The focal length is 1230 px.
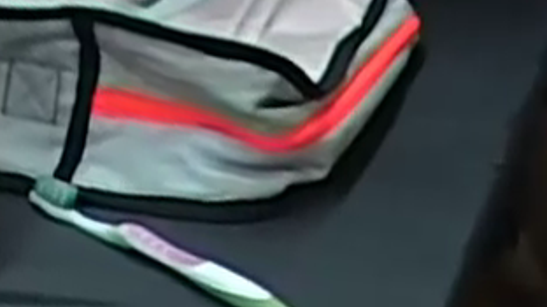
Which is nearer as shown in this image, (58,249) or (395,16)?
(58,249)

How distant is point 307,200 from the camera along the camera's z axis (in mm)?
696

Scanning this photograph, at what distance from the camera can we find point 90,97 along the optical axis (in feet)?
2.25

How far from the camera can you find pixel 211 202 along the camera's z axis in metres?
0.67

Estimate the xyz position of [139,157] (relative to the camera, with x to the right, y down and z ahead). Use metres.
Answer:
(-0.075, 0.002, 0.686)

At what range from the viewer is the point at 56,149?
69.3cm

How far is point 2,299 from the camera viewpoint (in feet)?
1.94

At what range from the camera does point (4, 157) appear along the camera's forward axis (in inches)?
27.50

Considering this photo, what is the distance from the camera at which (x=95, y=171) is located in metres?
0.68

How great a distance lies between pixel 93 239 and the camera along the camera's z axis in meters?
0.65

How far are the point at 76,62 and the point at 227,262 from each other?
165 mm

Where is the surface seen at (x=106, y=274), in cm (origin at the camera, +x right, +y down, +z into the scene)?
(-8.4, 6.1, 61.7)

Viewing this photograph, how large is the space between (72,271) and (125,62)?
0.13 metres

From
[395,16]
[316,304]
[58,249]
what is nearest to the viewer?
[316,304]

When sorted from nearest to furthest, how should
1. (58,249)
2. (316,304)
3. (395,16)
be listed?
(316,304) < (58,249) < (395,16)

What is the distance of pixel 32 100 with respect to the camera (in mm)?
706

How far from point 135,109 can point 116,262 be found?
0.11 meters

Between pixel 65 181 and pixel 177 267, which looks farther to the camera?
pixel 65 181

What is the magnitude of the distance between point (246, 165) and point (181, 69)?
0.208 ft

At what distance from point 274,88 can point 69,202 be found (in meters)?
0.13

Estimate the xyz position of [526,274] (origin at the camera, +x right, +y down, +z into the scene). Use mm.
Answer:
(238, 114, 1181)

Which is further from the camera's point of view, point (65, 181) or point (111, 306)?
point (65, 181)
